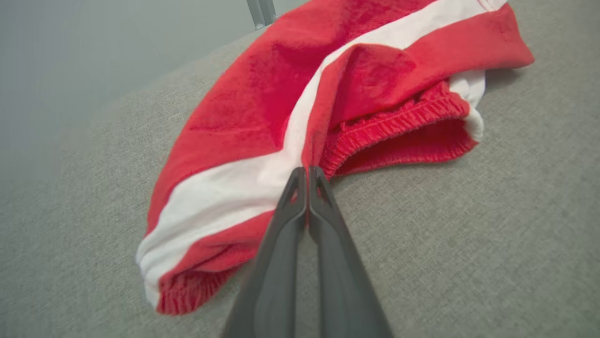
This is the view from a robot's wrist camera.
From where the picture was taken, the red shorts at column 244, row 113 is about 11.0 centimeters away.
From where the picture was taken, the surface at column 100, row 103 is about 48.2 centimeters away.
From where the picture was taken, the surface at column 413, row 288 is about 10.2 centimeters away.
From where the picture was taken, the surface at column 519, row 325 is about 9.0 centimeters away.
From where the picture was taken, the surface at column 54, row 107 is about 43.8 centimeters away.
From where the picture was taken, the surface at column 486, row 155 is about 13.1 centimeters away.
